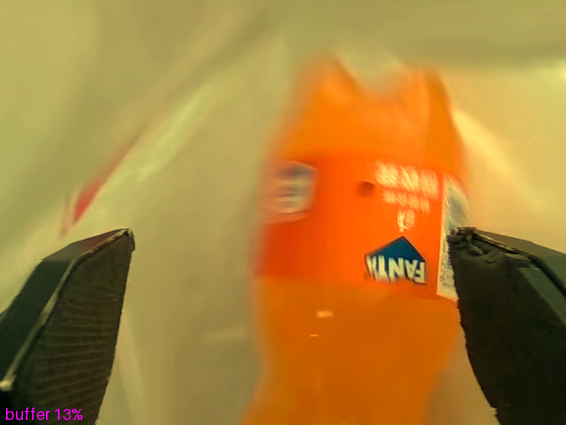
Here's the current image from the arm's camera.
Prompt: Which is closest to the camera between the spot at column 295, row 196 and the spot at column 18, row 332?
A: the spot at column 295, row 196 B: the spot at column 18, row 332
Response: B

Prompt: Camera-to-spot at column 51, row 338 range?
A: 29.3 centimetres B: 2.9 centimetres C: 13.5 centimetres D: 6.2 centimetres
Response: D

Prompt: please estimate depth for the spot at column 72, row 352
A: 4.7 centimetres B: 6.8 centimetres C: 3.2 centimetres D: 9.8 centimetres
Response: B

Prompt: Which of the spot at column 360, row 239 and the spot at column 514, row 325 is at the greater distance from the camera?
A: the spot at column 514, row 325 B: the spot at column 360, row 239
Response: B

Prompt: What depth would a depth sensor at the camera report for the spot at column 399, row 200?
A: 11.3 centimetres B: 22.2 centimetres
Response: A

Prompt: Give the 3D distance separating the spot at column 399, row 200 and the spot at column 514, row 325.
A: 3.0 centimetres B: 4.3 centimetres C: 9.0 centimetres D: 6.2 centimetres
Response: B

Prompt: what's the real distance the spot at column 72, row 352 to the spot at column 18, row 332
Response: 1.1 centimetres

